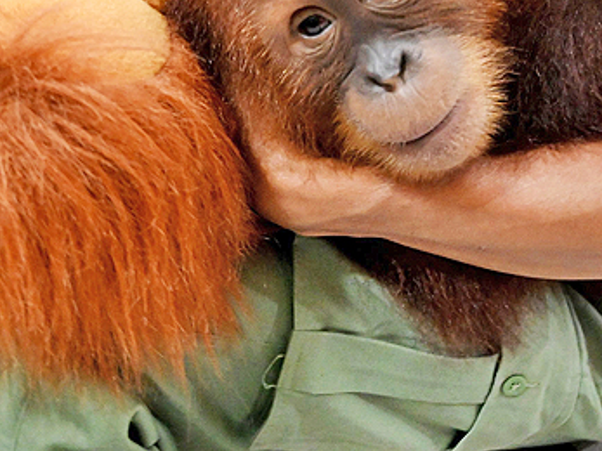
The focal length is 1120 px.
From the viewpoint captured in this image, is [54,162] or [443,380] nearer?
[54,162]

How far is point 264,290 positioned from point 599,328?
0.93 ft

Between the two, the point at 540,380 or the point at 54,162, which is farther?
the point at 540,380

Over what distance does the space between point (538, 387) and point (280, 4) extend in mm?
364

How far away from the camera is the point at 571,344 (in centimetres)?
89

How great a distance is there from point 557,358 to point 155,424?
313 millimetres

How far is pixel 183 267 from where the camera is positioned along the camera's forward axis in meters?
0.72

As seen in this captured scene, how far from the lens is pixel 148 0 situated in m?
0.79

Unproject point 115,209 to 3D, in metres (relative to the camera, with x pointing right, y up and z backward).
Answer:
(-0.11, 0.01, -0.69)

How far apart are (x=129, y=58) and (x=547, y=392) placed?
43 cm

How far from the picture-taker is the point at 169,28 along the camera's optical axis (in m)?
0.77

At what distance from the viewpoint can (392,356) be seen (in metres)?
0.84

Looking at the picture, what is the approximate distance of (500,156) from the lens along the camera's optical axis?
0.78 metres

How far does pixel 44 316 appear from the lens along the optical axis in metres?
0.69

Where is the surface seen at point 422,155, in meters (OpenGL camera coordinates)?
(0.08, 0.05, -0.75)

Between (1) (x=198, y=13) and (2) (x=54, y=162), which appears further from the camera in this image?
(1) (x=198, y=13)

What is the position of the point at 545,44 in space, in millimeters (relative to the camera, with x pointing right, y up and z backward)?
(174, 129, -788)

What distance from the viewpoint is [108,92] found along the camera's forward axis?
2.23ft

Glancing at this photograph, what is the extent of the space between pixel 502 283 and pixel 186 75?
292mm

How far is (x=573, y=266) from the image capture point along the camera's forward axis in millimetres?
787

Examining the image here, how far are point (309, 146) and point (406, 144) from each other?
85mm
